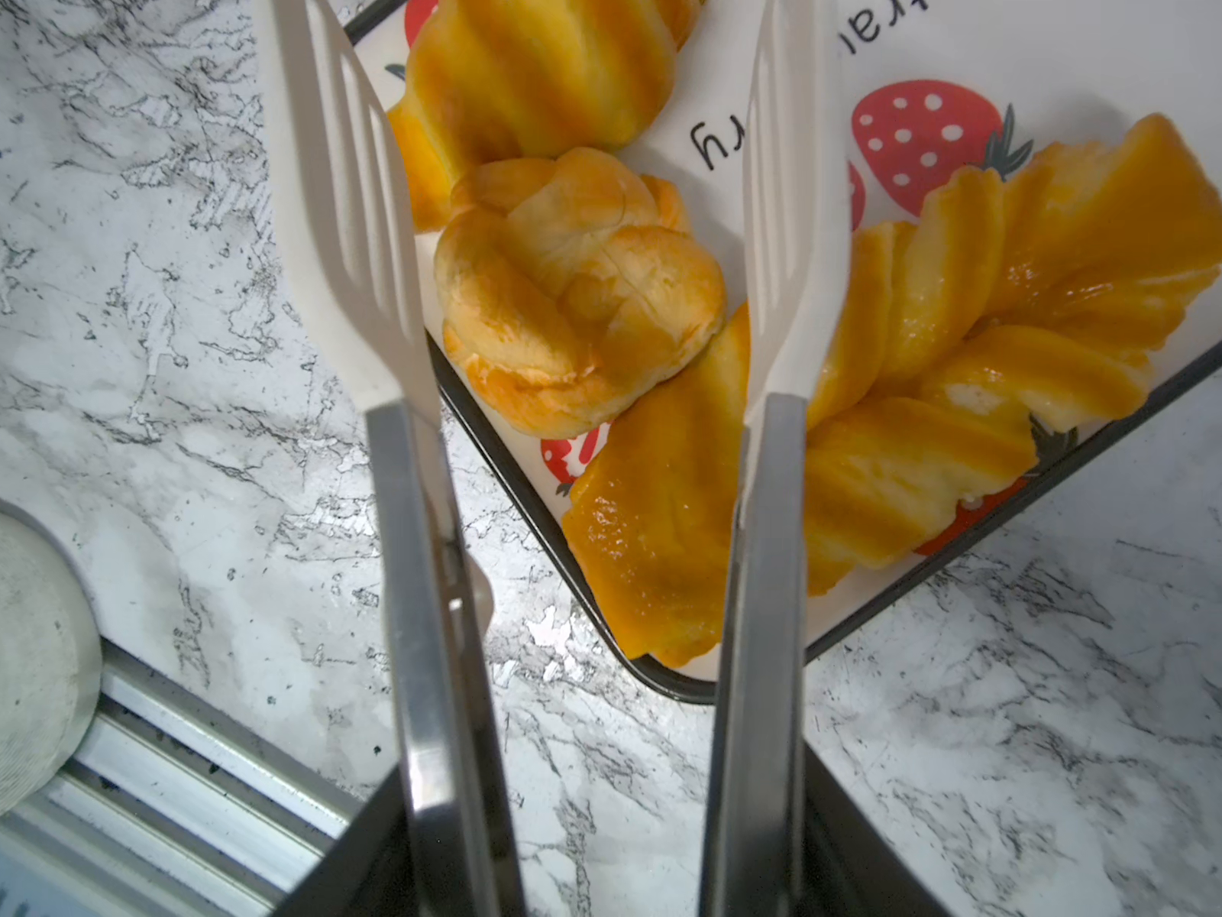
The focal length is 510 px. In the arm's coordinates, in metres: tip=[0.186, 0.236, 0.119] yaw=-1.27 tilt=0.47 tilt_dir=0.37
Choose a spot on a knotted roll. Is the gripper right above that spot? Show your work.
Knotted roll: pixel (577, 285)
Going straight down, the gripper lands at: (616, 614)
Gap right in the picture: about -0.011 m
Gap up in the picture: about 0.095 m
Picture right, in the arm's axes = (cos(yaw), sin(yaw)) = (cos(-1.27), sin(-1.27)) = (0.296, -0.955)
Picture up, in the arm's axes = (-sin(yaw), cos(yaw)) = (0.955, 0.296)
Move = gap right * picture right + gap up * picture up = -0.011 * (0.296, -0.955) + 0.095 * (0.955, 0.296) = (0.087, 0.039) m
Target = tip + move = (0.186, 0.236) + (0.087, 0.039) = (0.273, 0.275) m
Distance to move = sqrt(0.087^2 + 0.039^2) = 0.095 m
Lined up (within 0.02 m)? 0.095 >= 0.02, so no
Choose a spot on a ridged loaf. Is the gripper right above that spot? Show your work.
Ridged loaf: pixel (1015, 319)
Going straight down, the gripper lands at: (616, 614)
Gap right in the picture: about 0.127 m
Gap up in the picture: about 0.086 m
Picture right, in the arm's axes = (cos(yaw), sin(yaw)) = (cos(-1.27), sin(-1.27)) = (0.296, -0.955)
Picture up, in the arm's axes = (-sin(yaw), cos(yaw)) = (0.955, 0.296)
Move = gap right * picture right + gap up * picture up = 0.127 * (0.296, -0.955) + 0.086 * (0.955, 0.296) = (0.120, -0.096) m
Target = tip + move = (0.186, 0.236) + (0.120, -0.096) = (0.306, 0.140) m
Distance to move = sqrt(0.120^2 + (-0.096)^2) = 0.154 m
Lined up (within 0.02 m)? 0.154 >= 0.02, so no
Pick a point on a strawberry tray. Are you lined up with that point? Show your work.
Strawberry tray: pixel (1093, 63)
Going straight down, the gripper lands at: (616, 614)
Gap right in the picture: about 0.173 m
Gap up in the picture: about 0.177 m
Picture right, in the arm's axes = (cos(yaw), sin(yaw)) = (cos(-1.27), sin(-1.27)) = (0.296, -0.955)
Picture up, in the arm's axes = (-sin(yaw), cos(yaw)) = (0.955, 0.296)
Move = gap right * picture right + gap up * picture up = 0.173 * (0.296, -0.955) + 0.177 * (0.955, 0.296) = (0.220, -0.113) m
Target = tip + move = (0.186, 0.236) + (0.220, -0.113) = (0.406, 0.123) m
Distance to move = sqrt(0.220^2 + (-0.113)^2) = 0.247 m
Lined up (within 0.02 m)? 0.247 >= 0.02, so no
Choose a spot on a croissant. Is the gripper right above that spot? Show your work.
Croissant: pixel (538, 72)
Going straight down, the gripper lands at: (616, 614)
Gap right in the picture: about -0.023 m
Gap up in the picture: about 0.154 m
Picture right, in the arm's axes = (cos(yaw), sin(yaw)) = (cos(-1.27), sin(-1.27)) = (0.296, -0.955)
Picture up, in the arm's axes = (-sin(yaw), cos(yaw)) = (0.955, 0.296)
Move = gap right * picture right + gap up * picture up = -0.023 * (0.296, -0.955) + 0.154 * (0.955, 0.296) = (0.140, 0.068) m
Target = tip + move = (0.186, 0.236) + (0.140, 0.068) = (0.326, 0.304) m
Distance to move = sqrt(0.140^2 + 0.068^2) = 0.156 m
Lined up (within 0.02 m)? 0.156 >= 0.02, so no
